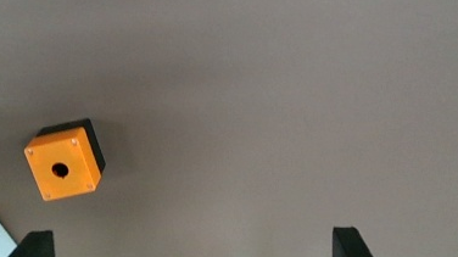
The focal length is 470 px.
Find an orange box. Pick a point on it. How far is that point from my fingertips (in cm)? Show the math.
Where the fingertips would meet: pixel (194, 236), depth ≈ 16.4 cm
Orange box: pixel (65, 155), depth ≈ 60.0 cm
Forward = object depth - fingertip depth = 60.0 - 16.4 = 43.6 cm
Right of the fingertips ≈ -19.4 cm
Down from the fingertips ≈ 5.5 cm
Distance = sqrt(forward^2 + right^2 + down^2) = sqrt(43.6^2 + (-19.4)^2 + 5.5^2) = 48.0 cm
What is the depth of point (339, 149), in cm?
67.3
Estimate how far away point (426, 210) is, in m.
0.706
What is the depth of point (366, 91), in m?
0.647
